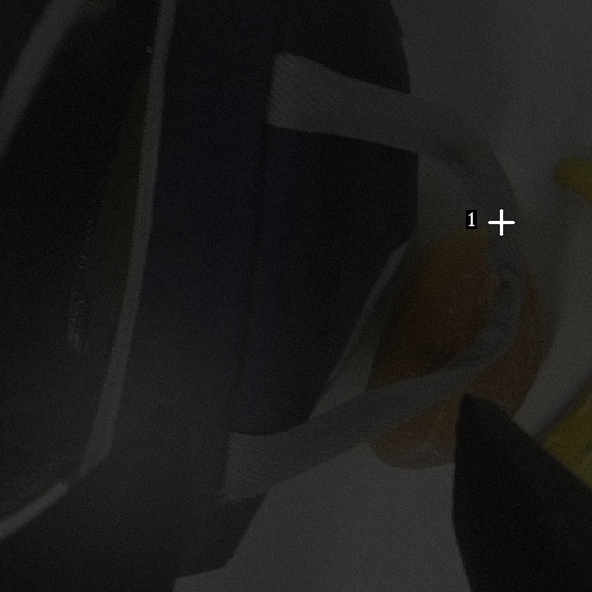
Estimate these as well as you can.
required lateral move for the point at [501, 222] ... right
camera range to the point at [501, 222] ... 251mm
